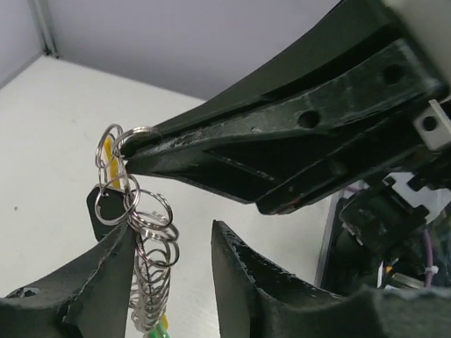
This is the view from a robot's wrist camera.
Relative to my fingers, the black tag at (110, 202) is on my left.
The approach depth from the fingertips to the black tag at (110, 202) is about 15 mm.
